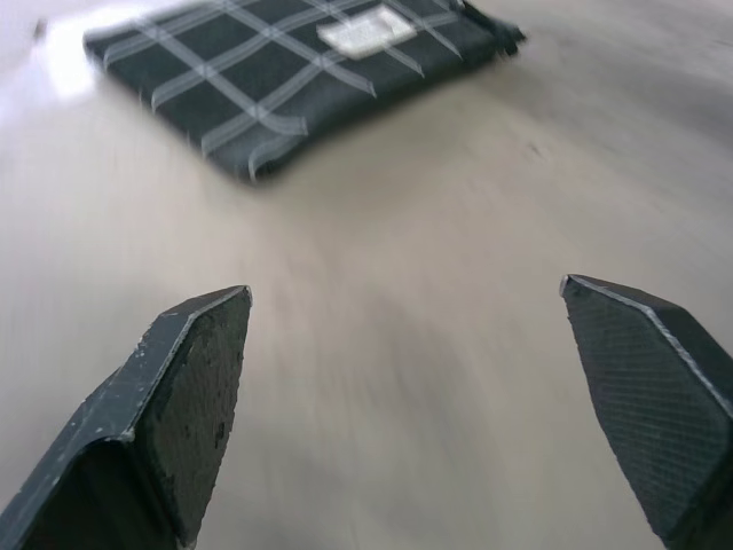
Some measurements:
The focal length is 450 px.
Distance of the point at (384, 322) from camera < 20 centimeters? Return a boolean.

True

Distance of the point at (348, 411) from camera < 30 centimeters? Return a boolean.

True

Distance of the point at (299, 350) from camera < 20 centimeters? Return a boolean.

True

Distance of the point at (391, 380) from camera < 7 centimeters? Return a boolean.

False

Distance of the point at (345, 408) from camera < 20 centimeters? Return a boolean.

True

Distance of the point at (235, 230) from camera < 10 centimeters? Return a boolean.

False

